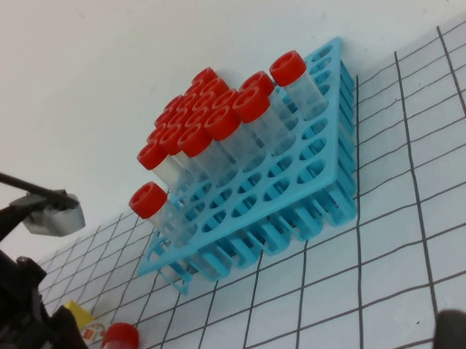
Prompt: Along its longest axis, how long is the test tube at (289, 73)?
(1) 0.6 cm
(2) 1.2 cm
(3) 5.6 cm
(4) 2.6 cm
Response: 3

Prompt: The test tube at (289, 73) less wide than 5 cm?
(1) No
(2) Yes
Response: 2

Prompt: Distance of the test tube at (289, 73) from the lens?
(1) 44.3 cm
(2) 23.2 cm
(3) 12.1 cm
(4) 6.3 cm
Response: 1

